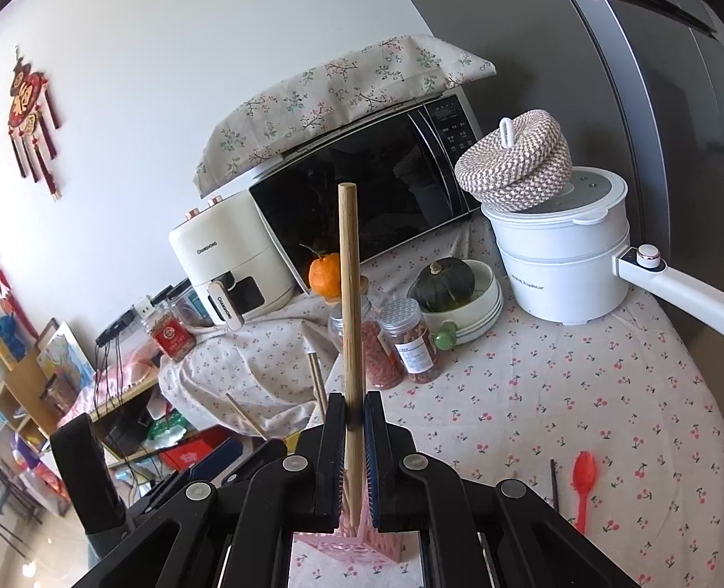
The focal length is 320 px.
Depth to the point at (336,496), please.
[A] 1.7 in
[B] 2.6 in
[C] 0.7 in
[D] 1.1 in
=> [B]
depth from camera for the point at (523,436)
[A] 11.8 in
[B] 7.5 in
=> [A]
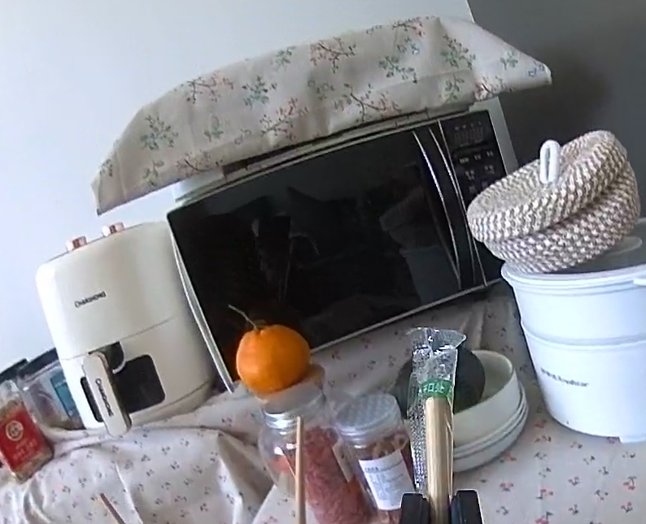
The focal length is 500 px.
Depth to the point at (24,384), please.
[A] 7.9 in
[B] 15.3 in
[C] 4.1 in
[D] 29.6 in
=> [D]
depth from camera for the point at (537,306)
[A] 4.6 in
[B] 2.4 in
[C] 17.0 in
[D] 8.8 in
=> [C]
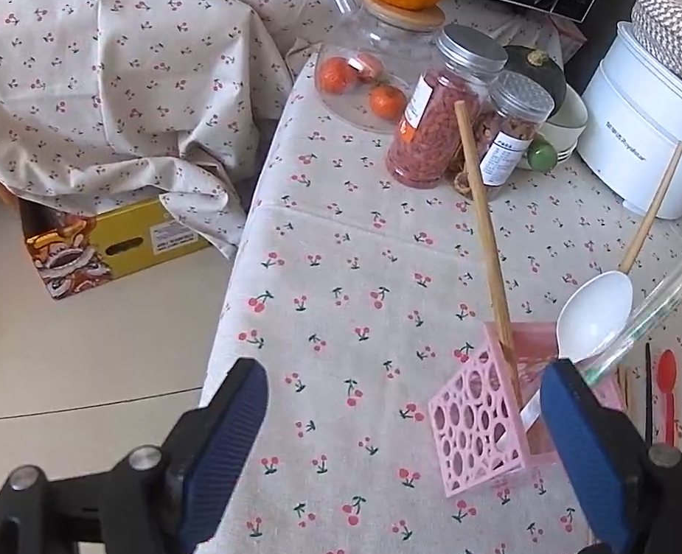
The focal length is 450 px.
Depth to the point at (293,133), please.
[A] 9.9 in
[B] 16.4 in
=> [B]
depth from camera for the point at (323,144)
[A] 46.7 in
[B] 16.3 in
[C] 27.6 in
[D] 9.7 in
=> [B]
